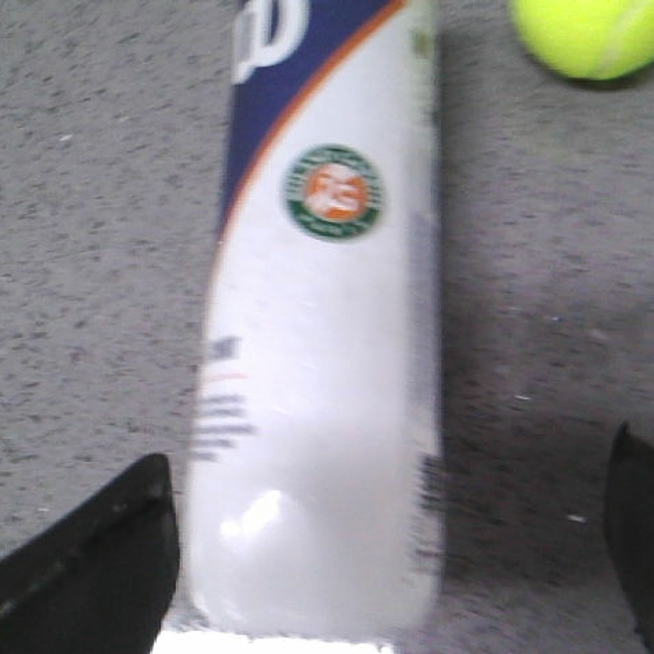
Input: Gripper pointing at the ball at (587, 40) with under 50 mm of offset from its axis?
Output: No
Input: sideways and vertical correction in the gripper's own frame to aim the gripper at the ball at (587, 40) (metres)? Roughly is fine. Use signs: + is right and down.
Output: 0.07, -0.08
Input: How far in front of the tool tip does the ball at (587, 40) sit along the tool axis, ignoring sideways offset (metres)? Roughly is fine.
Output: 0.17
